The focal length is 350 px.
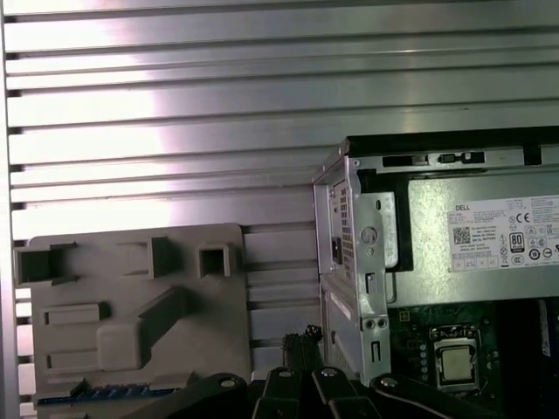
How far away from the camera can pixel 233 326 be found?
0.353 m

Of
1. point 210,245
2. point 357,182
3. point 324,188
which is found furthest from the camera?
point 324,188

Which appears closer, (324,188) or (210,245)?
(210,245)

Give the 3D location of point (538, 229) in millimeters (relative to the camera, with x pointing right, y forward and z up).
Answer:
(159, 209, -9)

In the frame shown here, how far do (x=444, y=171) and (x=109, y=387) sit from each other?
14.19 inches

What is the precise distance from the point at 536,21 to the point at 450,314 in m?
0.334

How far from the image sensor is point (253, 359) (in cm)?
35.7

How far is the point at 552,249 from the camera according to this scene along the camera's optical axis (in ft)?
0.686

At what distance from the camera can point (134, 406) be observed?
345mm

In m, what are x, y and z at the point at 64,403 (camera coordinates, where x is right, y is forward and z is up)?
(-0.202, 0.322, -0.179)

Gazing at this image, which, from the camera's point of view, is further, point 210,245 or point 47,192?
point 47,192

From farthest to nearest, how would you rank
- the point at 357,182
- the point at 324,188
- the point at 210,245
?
the point at 324,188, the point at 210,245, the point at 357,182

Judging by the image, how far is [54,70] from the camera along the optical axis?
1.193 ft

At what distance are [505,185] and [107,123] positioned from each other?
1.187 feet

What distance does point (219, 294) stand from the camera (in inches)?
13.90

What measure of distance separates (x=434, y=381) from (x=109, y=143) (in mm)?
412

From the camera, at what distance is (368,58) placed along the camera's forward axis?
0.371m

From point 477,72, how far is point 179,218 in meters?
0.358

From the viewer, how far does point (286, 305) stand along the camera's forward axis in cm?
36.1

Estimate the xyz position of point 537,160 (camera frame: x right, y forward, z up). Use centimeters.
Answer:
(15.3, 20.1, 3.2)

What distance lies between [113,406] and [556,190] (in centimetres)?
41.8

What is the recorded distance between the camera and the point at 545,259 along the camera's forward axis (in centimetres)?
20.9

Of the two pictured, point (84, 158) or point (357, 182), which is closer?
point (357, 182)
